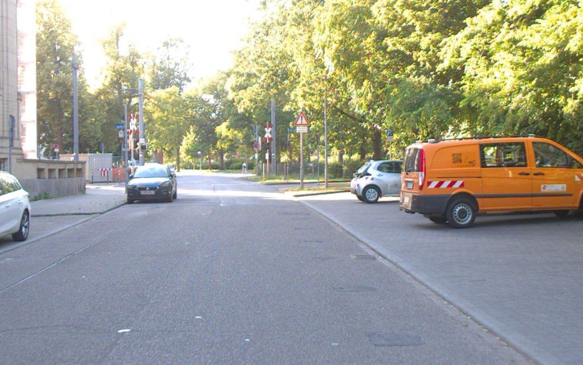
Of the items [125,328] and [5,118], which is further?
[5,118]

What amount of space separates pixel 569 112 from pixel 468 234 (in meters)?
4.74

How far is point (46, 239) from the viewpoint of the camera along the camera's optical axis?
17405 mm

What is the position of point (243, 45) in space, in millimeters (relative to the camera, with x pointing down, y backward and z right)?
(-8049, -47424, -2989)

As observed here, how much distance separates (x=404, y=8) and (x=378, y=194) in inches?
254

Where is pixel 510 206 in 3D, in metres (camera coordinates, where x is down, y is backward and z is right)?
(0.53, -17.66, 5.00)

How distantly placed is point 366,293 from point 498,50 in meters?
13.7

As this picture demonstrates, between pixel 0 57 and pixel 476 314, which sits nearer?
pixel 476 314

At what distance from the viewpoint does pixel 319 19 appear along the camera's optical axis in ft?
109

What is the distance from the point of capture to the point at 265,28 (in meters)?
43.8

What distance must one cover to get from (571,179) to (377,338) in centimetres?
1231

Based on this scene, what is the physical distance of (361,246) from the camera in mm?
14954

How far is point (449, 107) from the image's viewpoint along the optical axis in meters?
27.5

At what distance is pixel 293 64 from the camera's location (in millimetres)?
40073

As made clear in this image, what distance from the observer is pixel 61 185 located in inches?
1318

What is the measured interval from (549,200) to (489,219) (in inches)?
62.3

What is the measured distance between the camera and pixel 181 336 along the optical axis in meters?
6.98

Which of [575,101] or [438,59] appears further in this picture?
[438,59]

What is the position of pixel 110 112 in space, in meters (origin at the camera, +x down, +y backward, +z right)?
(-6.69, -77.49, -18.17)

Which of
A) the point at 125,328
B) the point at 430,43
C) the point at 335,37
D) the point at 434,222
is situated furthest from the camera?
the point at 335,37

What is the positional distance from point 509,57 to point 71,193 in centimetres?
2182

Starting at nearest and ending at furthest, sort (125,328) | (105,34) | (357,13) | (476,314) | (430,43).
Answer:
(125,328) < (476,314) < (430,43) < (357,13) < (105,34)

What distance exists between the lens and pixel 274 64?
4374 cm
